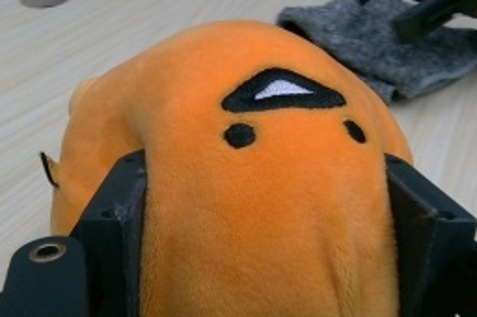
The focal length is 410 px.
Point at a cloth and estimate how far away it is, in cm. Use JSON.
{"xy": [375, 43], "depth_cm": 33.4}
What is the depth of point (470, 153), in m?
0.271
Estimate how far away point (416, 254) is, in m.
0.075
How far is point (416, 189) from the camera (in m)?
0.081
